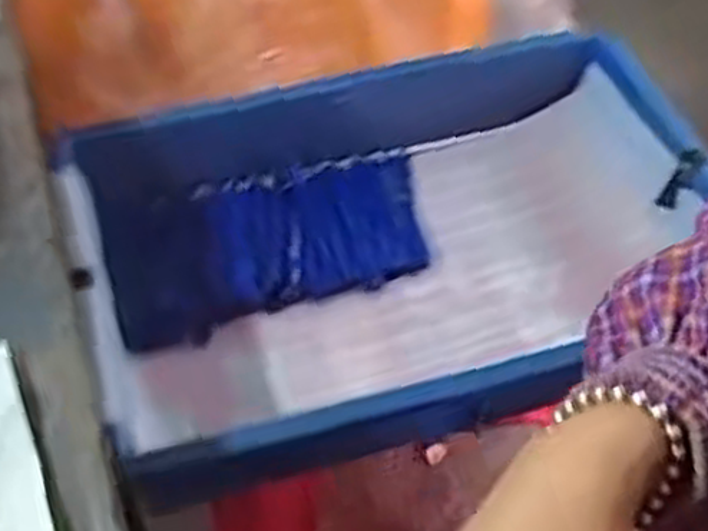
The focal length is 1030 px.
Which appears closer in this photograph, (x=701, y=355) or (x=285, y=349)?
(x=701, y=355)

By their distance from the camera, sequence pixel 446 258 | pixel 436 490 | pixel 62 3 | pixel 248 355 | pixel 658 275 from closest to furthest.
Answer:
pixel 658 275 → pixel 248 355 → pixel 446 258 → pixel 62 3 → pixel 436 490

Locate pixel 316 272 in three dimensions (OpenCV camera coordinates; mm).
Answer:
(-25, 5, 683)

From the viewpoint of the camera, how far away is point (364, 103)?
0.75 meters

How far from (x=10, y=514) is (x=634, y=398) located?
0.826 ft

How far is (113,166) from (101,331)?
14.0cm

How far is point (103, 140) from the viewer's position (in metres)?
0.69

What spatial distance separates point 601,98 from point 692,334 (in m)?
0.48

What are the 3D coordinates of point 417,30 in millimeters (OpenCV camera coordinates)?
(64, -237, 1035)

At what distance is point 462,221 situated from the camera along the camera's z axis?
0.75 m

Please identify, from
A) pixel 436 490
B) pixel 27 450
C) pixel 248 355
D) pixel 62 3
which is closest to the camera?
pixel 27 450

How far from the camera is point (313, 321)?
68.2 centimetres

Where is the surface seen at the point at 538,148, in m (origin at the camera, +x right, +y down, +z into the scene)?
(0.141, -0.090, 0.786)

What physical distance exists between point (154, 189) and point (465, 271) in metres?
0.22

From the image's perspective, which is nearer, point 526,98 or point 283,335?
point 283,335

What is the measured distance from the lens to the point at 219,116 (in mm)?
713

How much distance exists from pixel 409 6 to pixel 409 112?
27.8 cm

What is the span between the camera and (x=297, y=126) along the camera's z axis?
74.1 cm

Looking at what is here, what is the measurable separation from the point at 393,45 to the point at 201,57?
204mm

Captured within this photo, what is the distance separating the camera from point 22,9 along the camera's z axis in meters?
0.83

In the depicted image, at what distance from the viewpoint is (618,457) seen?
0.984 ft

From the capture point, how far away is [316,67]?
3.353ft

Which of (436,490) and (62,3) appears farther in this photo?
(436,490)
